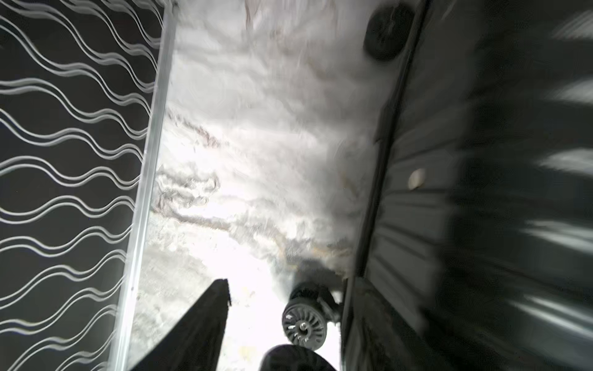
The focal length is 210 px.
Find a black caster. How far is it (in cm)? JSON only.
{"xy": [311, 309], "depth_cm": 22.2}
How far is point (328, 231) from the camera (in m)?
0.27
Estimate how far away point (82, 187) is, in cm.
28.3
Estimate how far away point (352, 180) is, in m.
0.28
